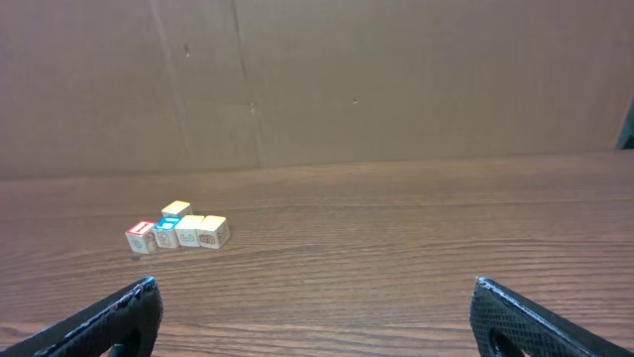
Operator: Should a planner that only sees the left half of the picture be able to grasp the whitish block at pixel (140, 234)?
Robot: yes
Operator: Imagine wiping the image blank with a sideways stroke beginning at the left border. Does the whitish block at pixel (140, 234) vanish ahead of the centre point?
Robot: yes
